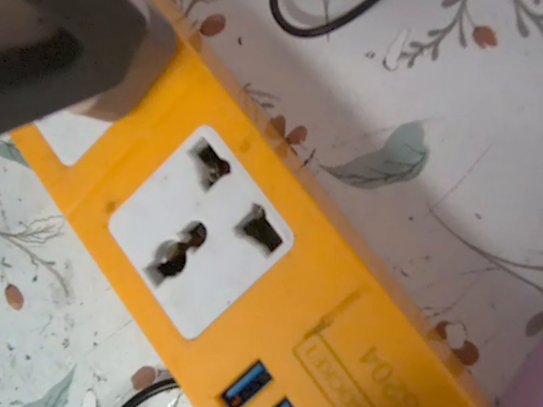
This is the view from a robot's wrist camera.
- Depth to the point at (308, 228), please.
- 11.7cm
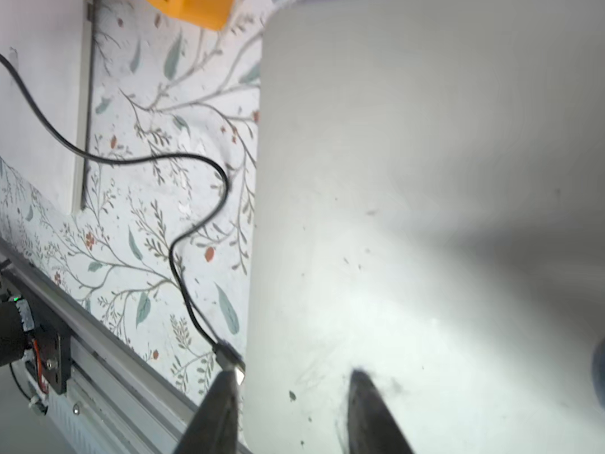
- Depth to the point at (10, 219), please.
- 46.6cm
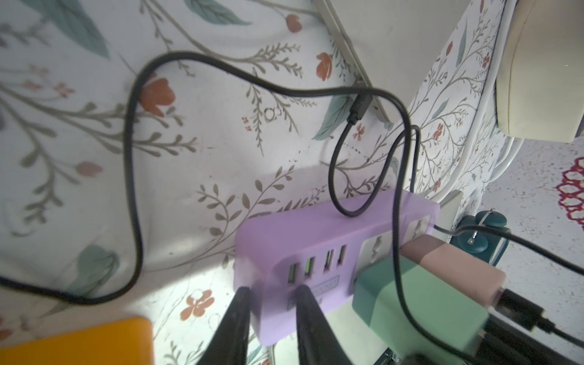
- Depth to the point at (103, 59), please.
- 6.1cm
